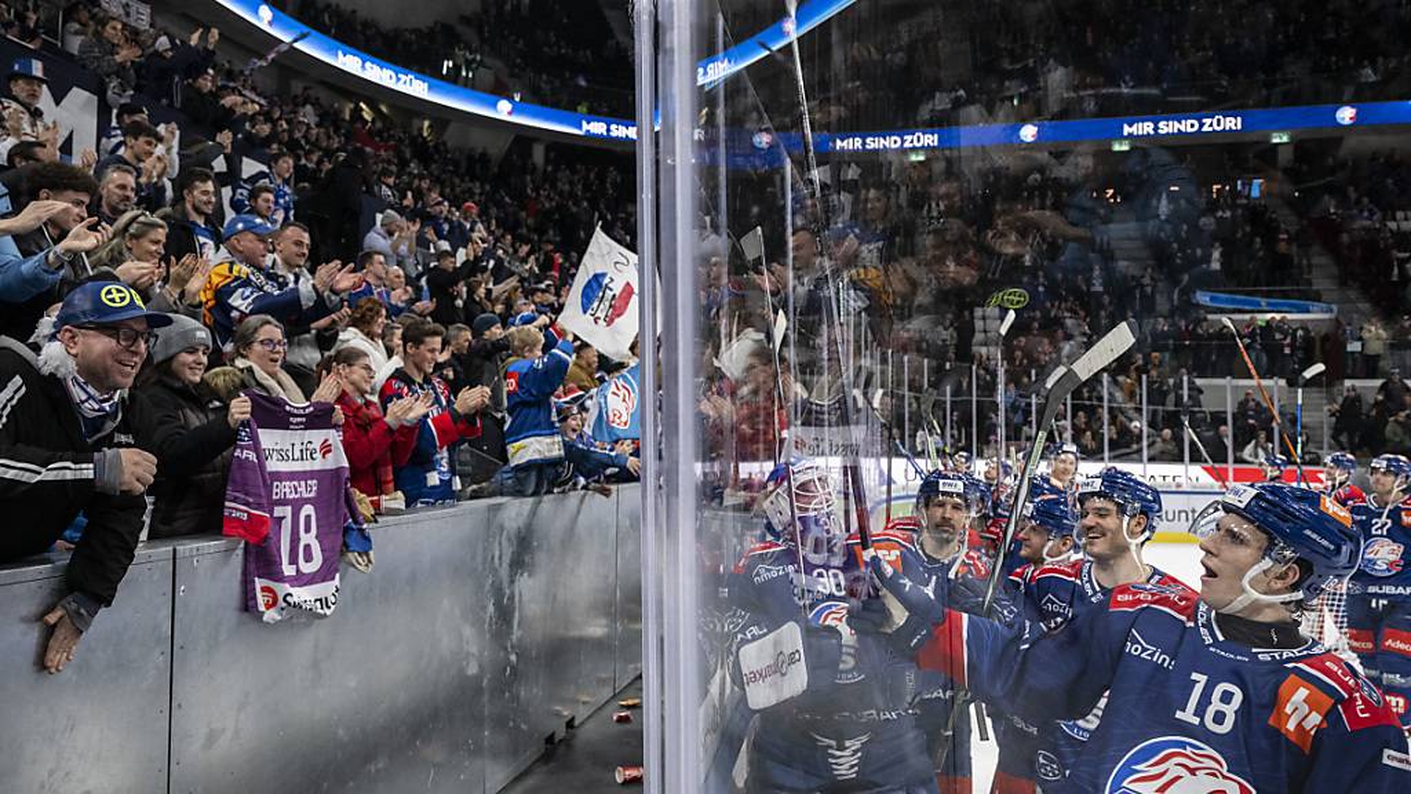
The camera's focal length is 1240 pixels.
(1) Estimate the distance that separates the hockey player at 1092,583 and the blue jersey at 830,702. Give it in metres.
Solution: 0.709m.
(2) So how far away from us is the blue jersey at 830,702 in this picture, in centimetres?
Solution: 313.3cm.
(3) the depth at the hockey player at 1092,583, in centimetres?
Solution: 296.8cm.
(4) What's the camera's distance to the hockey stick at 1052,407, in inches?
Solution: 111.7in.
